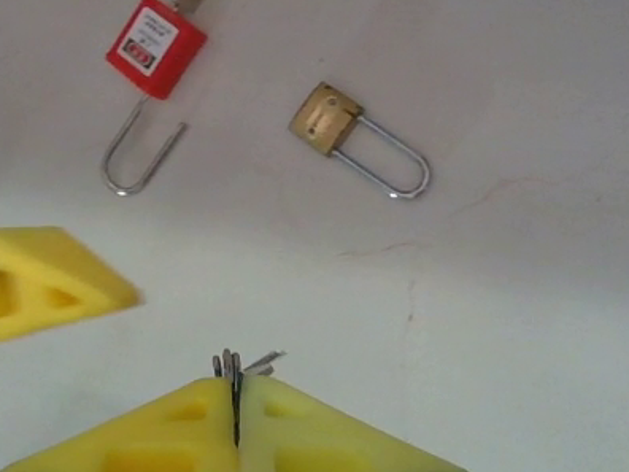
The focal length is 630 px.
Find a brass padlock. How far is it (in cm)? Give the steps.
Pixel: (329, 116)
Edge pixels: (304, 102), (425, 190)
Size in the image = sqrt((425 - 304)**2 + (190 - 102)**2) = 150 px
Actual size ~ 7.3 cm
Depth = focal length * actual size / size in the image = 630 * 7.3 / 150 = 30.7 cm
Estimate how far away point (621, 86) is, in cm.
27.0
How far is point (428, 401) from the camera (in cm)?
29.1
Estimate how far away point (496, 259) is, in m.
0.284
